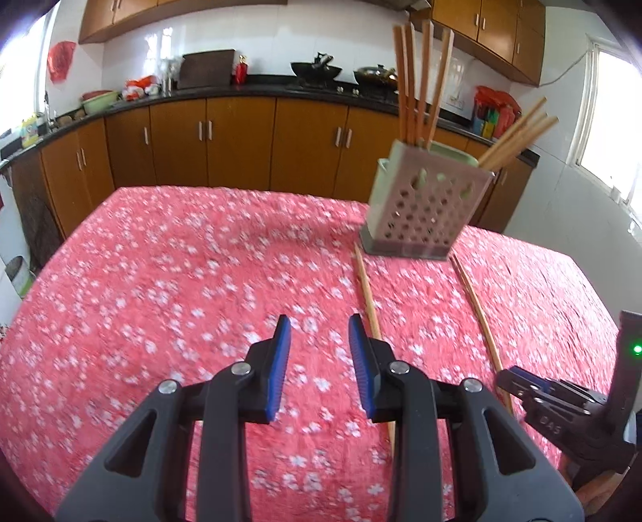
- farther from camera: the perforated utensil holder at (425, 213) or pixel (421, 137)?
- the perforated utensil holder at (425, 213)
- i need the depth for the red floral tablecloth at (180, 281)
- about 21.8 centimeters
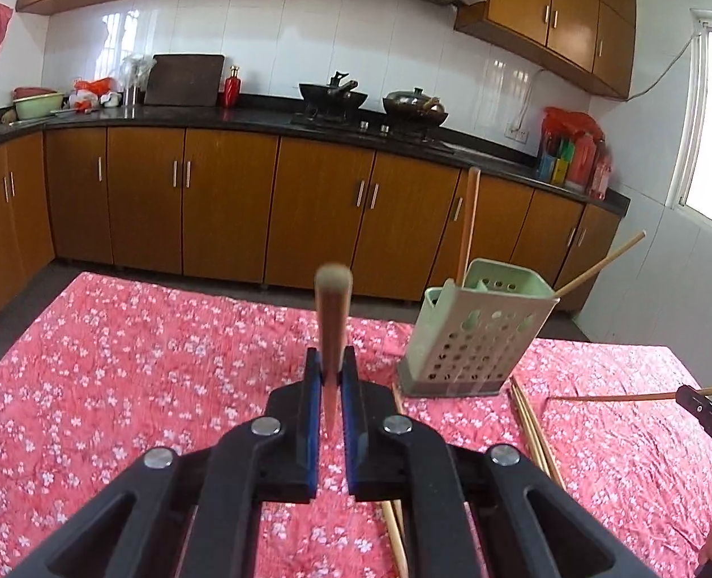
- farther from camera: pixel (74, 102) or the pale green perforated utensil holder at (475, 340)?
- pixel (74, 102)
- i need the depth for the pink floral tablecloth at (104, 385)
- about 26.0 centimeters
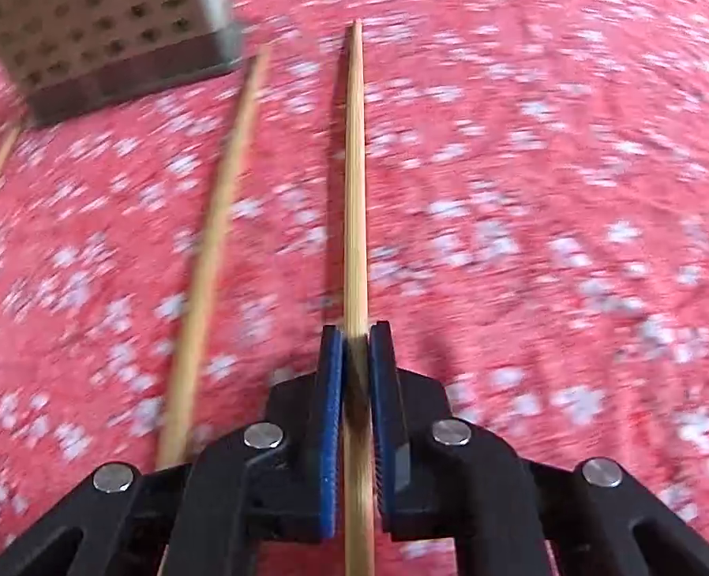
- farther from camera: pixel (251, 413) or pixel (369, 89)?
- pixel (369, 89)
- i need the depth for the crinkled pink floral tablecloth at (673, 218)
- about 13.7 centimeters
